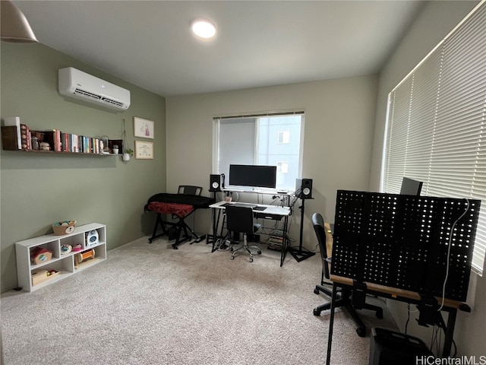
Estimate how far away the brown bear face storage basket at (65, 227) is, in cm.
249.0
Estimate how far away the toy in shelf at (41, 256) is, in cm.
231.1
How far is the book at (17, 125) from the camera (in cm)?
204.9
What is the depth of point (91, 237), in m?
2.79
